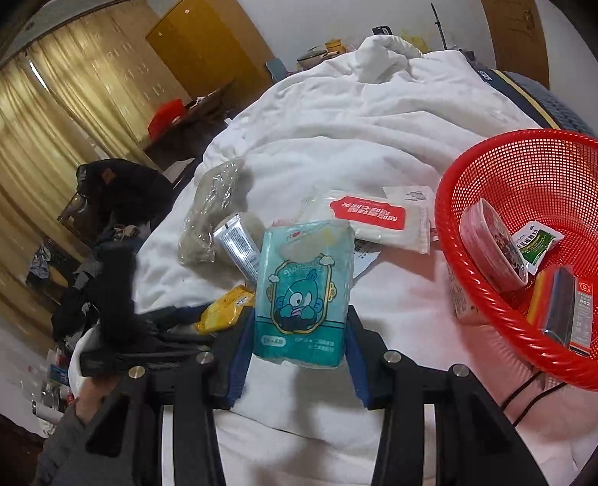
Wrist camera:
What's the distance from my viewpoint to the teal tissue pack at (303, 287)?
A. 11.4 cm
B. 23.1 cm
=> A.
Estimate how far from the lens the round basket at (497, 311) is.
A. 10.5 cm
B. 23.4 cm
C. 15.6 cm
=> A.
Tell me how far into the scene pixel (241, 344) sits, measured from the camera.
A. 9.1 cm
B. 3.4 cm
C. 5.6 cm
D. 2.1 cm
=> A.
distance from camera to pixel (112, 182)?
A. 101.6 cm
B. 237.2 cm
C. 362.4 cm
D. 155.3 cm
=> A.
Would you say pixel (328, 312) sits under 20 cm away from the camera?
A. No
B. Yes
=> B.
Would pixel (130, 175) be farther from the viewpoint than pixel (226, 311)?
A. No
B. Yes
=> B.
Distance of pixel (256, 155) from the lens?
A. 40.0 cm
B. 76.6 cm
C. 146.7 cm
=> A.
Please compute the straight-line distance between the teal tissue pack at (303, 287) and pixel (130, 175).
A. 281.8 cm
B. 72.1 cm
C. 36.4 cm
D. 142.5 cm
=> D.
